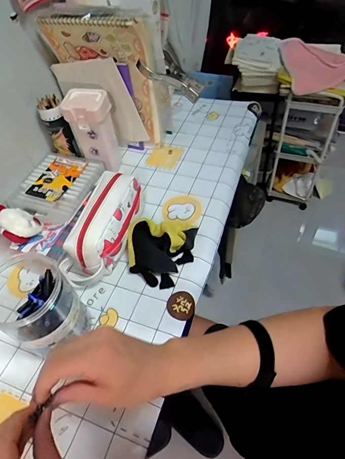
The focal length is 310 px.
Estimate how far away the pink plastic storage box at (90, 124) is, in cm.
66.2
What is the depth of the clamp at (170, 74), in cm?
64.6
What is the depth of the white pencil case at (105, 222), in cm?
56.5
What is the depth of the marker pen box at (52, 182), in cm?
65.9
